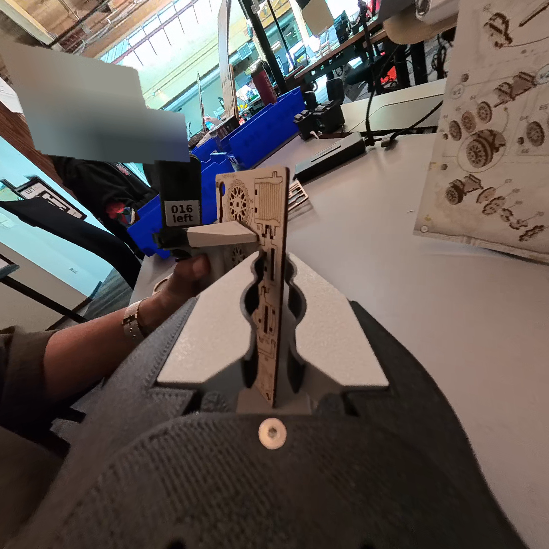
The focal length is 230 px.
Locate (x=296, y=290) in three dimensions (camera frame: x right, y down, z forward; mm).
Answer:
(9, 7, 101)

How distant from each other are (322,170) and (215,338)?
419mm

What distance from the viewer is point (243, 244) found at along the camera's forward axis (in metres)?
0.171

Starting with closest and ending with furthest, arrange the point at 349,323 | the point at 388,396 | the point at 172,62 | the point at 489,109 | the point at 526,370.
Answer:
the point at 388,396
the point at 349,323
the point at 526,370
the point at 489,109
the point at 172,62

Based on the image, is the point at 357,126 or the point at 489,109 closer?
the point at 489,109

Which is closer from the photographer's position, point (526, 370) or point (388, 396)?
point (388, 396)

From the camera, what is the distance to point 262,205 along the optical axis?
143 mm

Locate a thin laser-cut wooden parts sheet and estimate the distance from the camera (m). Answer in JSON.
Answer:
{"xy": [267, 205], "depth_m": 0.139}

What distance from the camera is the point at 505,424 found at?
0.357 feet

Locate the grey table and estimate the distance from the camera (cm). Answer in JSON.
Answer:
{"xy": [416, 297], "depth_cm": 17.4}

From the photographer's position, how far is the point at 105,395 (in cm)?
6.1

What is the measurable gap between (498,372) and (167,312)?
271mm

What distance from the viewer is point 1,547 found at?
0.176 metres

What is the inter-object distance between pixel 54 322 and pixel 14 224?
4.968 ft

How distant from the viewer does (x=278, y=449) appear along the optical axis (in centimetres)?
4.8

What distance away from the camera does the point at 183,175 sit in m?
0.255

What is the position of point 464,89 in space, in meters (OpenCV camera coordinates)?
(0.119, -0.116, 0.145)

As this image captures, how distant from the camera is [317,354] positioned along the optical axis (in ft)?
0.236

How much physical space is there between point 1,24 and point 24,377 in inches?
243.51
